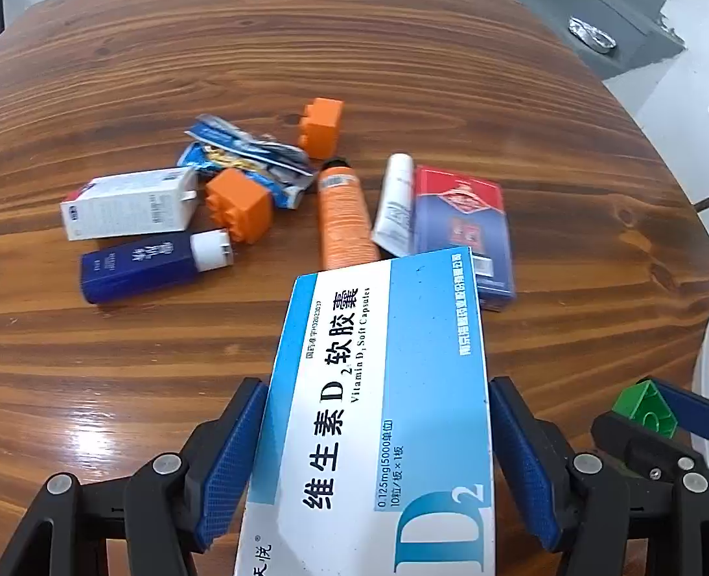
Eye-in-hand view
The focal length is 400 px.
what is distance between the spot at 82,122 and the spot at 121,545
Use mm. about 315 mm
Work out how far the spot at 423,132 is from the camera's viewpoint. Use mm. about 294 mm
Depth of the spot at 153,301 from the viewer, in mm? about 197 mm
